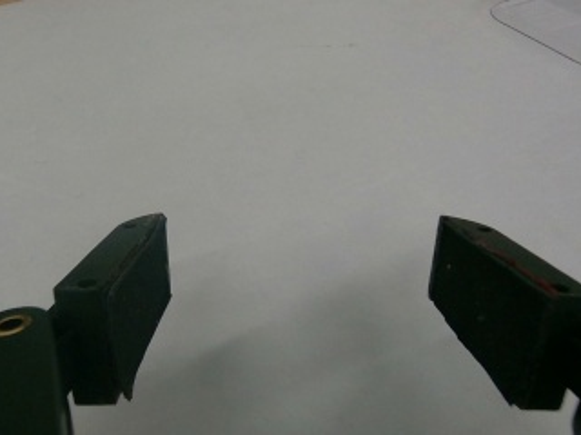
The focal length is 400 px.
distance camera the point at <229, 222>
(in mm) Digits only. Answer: 197
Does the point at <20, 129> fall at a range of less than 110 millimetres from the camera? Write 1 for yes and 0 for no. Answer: 0
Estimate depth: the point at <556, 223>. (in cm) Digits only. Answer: 20.4
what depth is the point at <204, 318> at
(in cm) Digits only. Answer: 16.2
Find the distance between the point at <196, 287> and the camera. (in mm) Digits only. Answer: 172
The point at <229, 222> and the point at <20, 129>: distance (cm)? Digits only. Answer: 15.1
